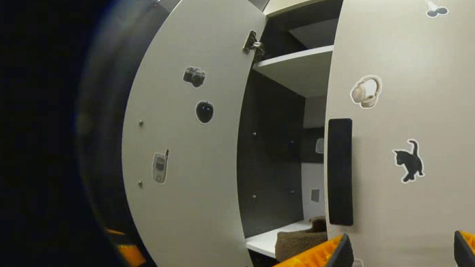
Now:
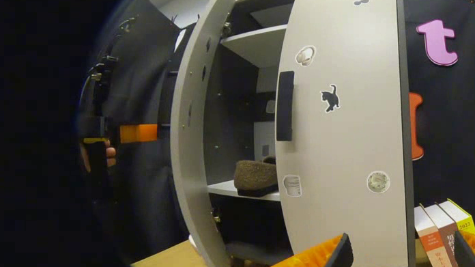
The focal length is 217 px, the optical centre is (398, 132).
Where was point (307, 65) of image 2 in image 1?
[369, 105]
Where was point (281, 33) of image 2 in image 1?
[327, 56]
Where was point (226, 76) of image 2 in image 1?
[264, 109]
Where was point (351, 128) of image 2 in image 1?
[442, 203]
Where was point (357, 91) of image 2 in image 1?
[452, 148]
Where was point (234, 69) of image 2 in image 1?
[273, 100]
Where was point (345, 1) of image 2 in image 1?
[413, 12]
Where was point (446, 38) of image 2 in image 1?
out of view
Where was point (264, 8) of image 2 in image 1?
[305, 24]
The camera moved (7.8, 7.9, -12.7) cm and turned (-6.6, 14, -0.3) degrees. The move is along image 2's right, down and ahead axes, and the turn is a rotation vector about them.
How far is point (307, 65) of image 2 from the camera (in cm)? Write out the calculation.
In image 1: (369, 105)
Lens distortion: too large to triangulate
Depth by eye ≈ 39.6 cm
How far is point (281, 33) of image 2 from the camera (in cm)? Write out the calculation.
In image 1: (327, 56)
Lens distortion: too large to triangulate
Depth by eye ≈ 45.2 cm
